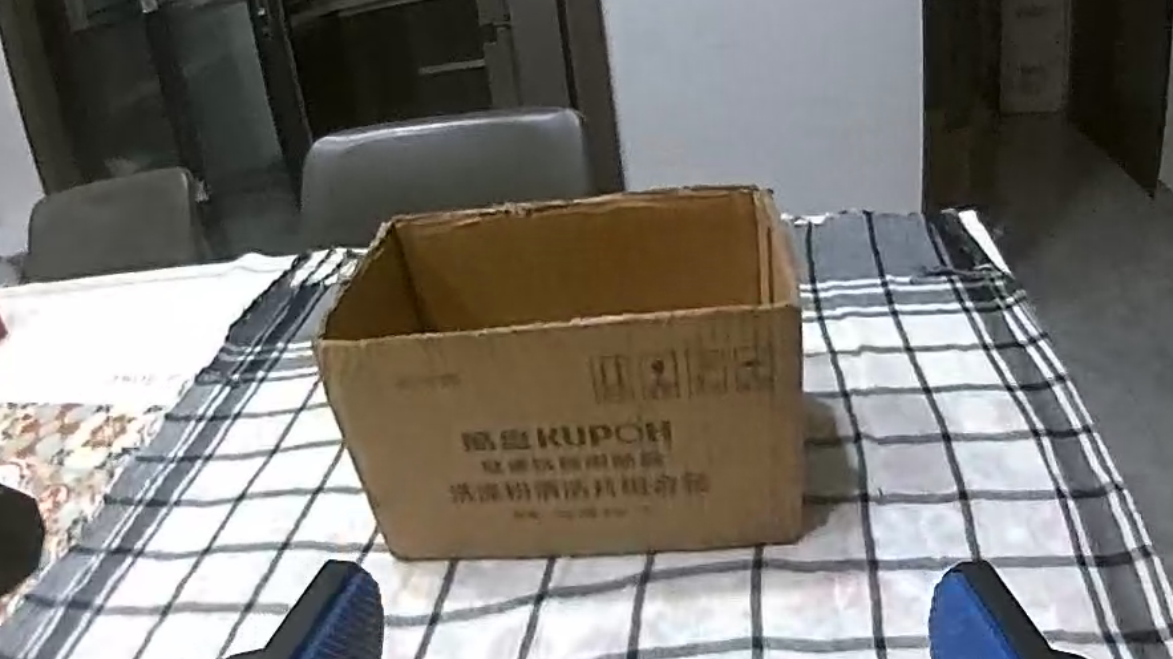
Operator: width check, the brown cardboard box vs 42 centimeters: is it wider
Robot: Nope
